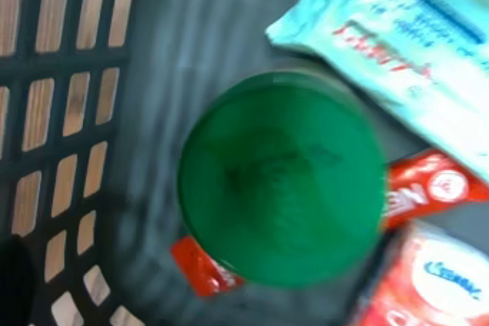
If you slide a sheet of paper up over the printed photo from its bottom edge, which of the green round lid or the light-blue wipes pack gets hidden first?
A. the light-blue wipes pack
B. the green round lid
B. the green round lid
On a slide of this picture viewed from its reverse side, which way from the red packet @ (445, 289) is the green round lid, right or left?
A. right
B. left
A. right
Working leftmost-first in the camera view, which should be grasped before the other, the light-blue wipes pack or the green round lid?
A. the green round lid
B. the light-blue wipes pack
A. the green round lid
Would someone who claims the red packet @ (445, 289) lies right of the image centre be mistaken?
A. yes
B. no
B. no
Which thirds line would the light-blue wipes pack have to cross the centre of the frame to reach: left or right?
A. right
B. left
B. left
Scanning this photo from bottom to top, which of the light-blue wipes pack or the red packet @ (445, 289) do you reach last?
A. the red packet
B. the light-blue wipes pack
B. the light-blue wipes pack
